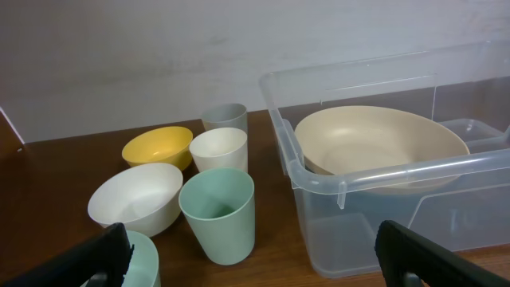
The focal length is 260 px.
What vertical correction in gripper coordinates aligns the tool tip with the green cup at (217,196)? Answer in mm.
The gripper should go 111 mm down.
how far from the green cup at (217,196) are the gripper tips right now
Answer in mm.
My estimate: 206 mm.
